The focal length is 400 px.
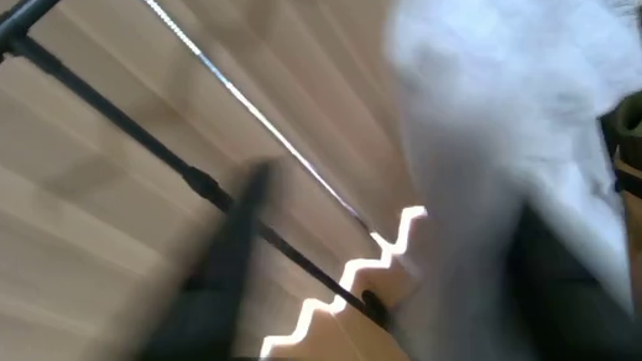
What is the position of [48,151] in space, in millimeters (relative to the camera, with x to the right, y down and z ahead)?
(-459, -49, 696)

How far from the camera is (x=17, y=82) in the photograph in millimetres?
632

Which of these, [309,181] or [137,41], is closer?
[137,41]

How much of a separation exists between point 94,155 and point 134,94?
12.9cm

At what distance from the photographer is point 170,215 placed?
85.6cm

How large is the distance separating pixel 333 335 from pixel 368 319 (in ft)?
0.407

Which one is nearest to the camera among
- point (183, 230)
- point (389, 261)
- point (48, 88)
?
point (48, 88)

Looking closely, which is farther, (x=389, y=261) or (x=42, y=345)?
(x=389, y=261)

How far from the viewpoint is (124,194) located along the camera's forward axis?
79.3 cm

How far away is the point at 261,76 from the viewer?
2.661 feet

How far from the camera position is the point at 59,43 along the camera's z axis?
64.3 cm

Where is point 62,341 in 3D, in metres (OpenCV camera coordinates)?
(-0.573, 0.358, 0.906)

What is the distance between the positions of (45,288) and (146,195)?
0.282 m

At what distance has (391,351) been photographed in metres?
1.114

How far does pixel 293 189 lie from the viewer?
3.266 ft

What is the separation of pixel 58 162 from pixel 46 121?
7.7cm

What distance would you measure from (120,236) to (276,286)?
1.438 feet

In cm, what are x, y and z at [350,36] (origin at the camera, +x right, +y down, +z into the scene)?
(6.2, -30.8, 85.7)

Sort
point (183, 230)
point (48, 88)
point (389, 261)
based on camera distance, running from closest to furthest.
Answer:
point (48, 88) < point (183, 230) < point (389, 261)

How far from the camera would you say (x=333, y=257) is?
3.908ft

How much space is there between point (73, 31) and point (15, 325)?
2.009 feet

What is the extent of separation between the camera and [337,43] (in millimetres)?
852

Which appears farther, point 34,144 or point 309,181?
point 309,181
